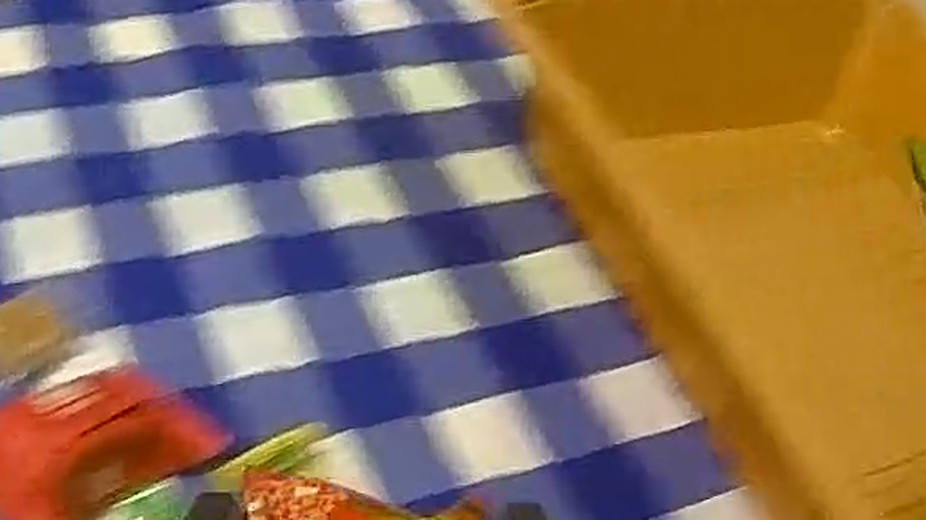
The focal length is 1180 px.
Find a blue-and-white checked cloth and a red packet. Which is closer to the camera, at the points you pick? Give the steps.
Blue-and-white checked cloth: pixel (199, 76), depth ~ 46.3 cm
Red packet: pixel (76, 448), depth ~ 29.7 cm
Compare the depths: 29.7 < 46.3
Closer to the camera: red packet
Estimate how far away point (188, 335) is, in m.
0.364
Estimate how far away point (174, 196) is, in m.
0.409
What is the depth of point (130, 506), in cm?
30.9
